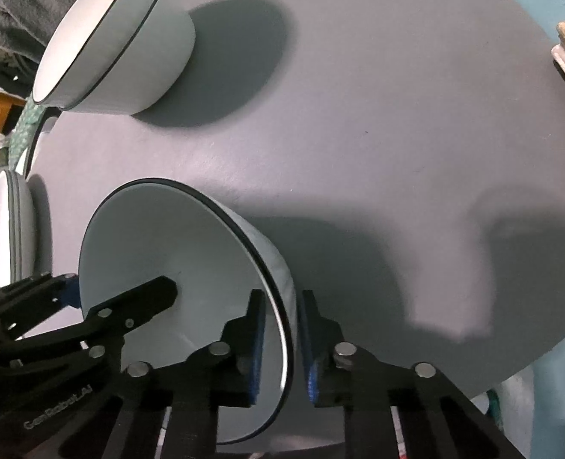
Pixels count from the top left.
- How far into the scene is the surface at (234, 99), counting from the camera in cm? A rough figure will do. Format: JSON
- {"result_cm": 13}
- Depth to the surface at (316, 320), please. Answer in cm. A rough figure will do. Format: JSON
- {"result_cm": 9}
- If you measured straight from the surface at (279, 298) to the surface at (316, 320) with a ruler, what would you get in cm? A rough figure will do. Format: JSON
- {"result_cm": 2}
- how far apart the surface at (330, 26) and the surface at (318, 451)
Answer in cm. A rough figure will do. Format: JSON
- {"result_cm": 26}
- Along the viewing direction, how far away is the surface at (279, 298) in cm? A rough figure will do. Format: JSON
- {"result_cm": 9}
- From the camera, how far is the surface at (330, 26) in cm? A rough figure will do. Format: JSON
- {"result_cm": 11}
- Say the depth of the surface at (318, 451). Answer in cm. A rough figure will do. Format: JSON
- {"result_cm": 12}
